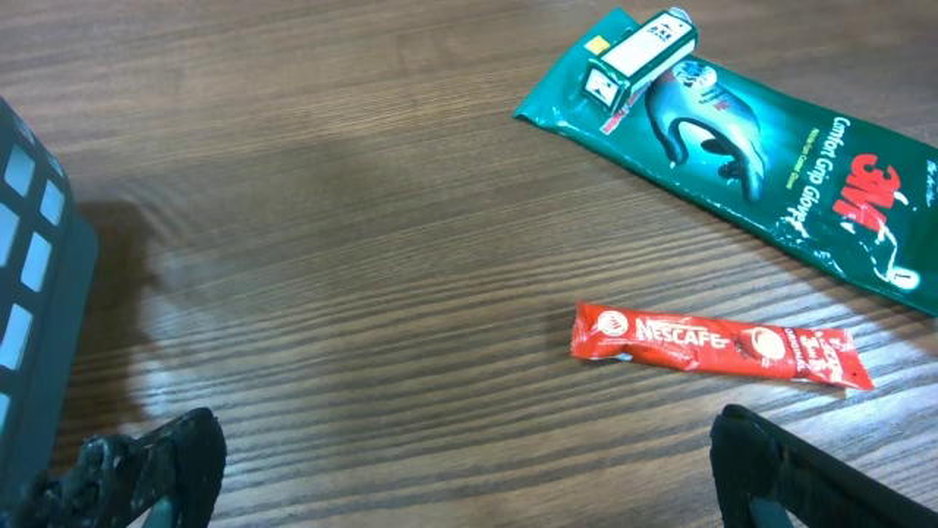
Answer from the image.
> the red sachet seen at (718, 341) how wide
Roughly is fine.
3 centimeters
> Where along the depth axis is the green packet seen at (762, 163), counting from the camera? Roughly is fine.
30 centimeters
> What is the longest measurement of the red sachet seen at (718, 341)? Roughly is fine.
15 centimeters
